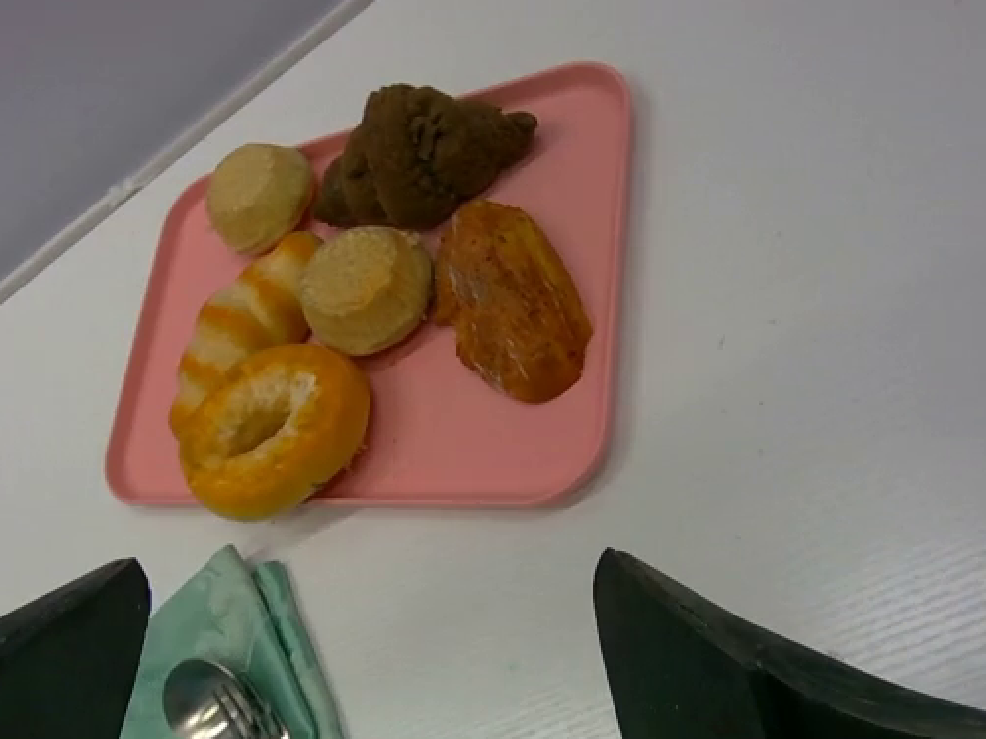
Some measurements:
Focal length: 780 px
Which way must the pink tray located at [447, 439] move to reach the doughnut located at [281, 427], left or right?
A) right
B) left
B

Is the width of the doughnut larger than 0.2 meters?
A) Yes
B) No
B

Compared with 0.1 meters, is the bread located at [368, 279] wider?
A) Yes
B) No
B

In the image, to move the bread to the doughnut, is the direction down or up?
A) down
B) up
A

